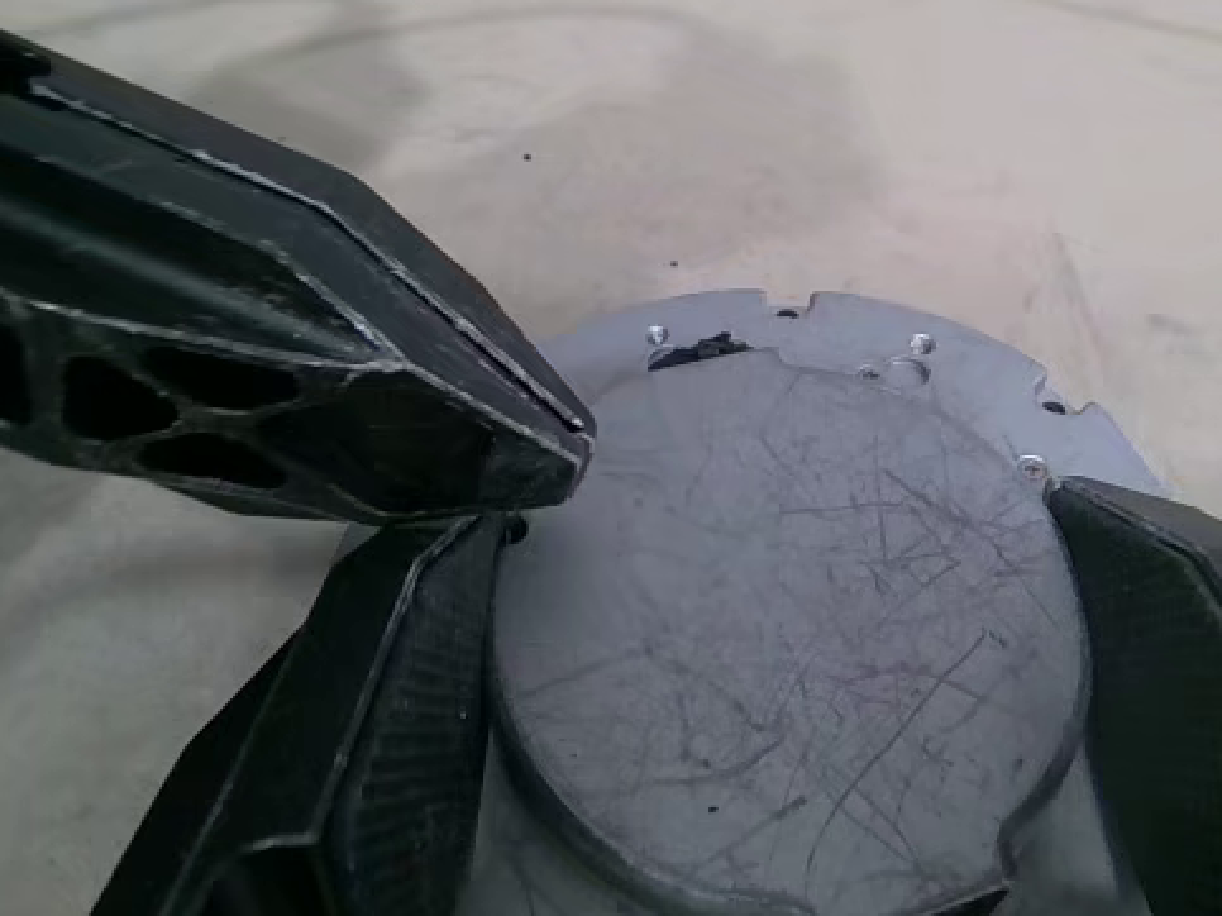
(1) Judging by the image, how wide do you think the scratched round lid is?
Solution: 53 mm
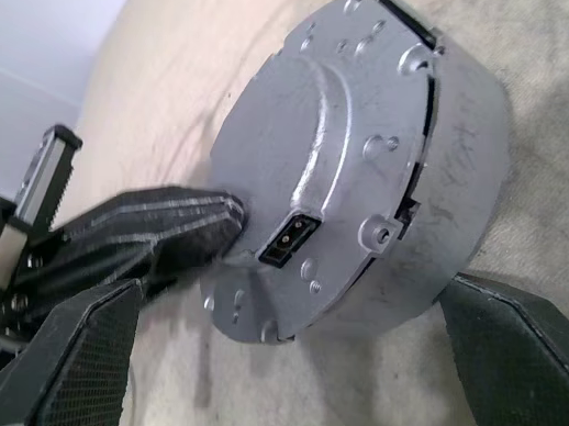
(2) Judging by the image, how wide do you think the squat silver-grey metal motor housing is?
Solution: 86 mm
